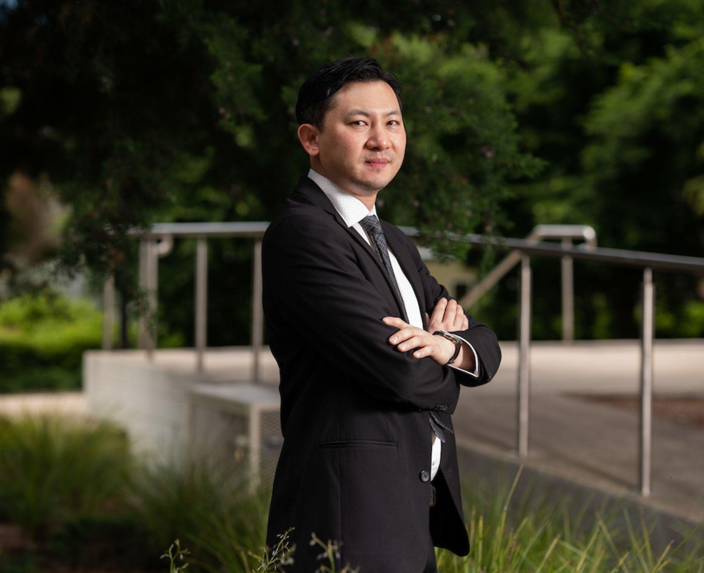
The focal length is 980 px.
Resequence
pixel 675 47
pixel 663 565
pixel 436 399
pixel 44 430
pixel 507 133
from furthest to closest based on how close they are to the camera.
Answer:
pixel 675 47 > pixel 44 430 > pixel 507 133 > pixel 663 565 > pixel 436 399

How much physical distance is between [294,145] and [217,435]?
6.96 feet

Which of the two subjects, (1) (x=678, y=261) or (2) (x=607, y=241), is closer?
(1) (x=678, y=261)

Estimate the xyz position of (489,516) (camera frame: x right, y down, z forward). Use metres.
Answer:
(0.49, 0.82, 3.46)

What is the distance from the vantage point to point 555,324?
1536cm

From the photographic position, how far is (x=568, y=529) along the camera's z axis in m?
3.47

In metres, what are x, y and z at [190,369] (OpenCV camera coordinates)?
(-1.13, 0.58, 6.85)

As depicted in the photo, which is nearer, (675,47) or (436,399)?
(436,399)

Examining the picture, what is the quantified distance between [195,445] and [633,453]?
7.77 ft

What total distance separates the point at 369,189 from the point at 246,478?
264 cm

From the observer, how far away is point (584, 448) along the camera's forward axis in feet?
15.1

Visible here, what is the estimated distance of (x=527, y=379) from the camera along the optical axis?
179 inches

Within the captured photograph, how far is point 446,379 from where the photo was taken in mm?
2043

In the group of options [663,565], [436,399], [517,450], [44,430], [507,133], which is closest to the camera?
[436,399]

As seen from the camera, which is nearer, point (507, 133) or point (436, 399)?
point (436, 399)

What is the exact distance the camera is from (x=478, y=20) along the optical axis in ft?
12.3

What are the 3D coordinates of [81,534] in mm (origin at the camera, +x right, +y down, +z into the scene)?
(-1359, 1247, 4910)

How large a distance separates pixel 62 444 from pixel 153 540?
1670 millimetres

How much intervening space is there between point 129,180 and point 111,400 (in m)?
4.43

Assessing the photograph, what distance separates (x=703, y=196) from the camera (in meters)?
11.8

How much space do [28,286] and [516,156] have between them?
79.9 inches

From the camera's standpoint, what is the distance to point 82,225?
136 inches

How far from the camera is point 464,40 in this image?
3.80 metres
